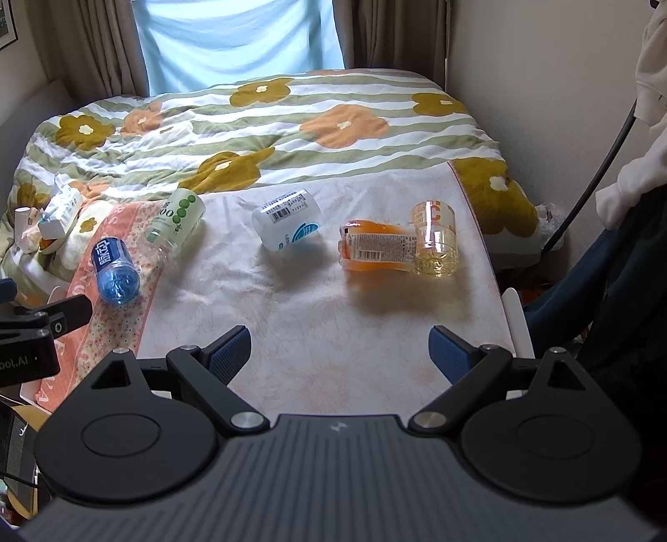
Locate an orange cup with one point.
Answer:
(377, 247)

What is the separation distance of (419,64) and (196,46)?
116.6cm

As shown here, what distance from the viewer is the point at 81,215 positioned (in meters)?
0.732

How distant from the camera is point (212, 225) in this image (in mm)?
428

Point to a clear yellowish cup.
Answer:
(433, 237)

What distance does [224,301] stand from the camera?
0.353 metres

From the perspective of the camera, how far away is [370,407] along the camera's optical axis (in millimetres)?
276

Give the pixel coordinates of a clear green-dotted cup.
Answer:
(177, 224)

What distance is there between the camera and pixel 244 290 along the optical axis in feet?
1.185

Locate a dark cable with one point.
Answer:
(602, 168)

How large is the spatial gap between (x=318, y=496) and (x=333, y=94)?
1220mm

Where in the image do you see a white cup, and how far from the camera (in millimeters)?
(288, 225), 373 millimeters

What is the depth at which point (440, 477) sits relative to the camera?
0.133 ft

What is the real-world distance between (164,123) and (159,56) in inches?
25.80

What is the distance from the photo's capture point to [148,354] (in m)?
0.310

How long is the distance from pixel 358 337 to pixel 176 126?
1.133 m

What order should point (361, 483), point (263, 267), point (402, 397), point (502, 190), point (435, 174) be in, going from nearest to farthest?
1. point (361, 483)
2. point (402, 397)
3. point (263, 267)
4. point (435, 174)
5. point (502, 190)

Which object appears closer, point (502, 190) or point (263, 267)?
point (263, 267)

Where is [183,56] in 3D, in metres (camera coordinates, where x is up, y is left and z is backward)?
(1.120, 0.846, -1.279)

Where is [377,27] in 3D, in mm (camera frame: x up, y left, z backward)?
(1067, -183, -1124)

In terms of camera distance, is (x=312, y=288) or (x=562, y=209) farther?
(x=562, y=209)

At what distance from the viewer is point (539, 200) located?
796 mm

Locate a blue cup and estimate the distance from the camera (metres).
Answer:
(114, 271), 0.324 metres
